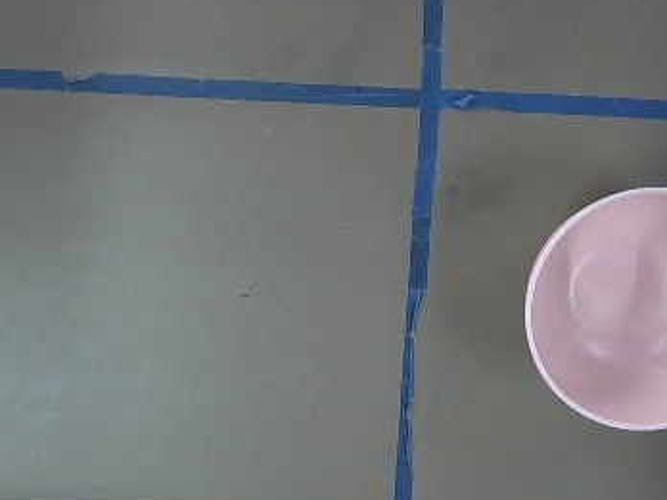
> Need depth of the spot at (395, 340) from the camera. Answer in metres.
The spot at (395, 340) sits about 0.480 metres away.
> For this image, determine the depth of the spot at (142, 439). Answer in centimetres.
49.0 centimetres, roughly.
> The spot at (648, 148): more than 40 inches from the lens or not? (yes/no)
No
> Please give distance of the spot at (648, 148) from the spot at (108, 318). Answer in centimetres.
Looks like 30.0 centimetres.
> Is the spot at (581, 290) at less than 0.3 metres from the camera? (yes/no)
No
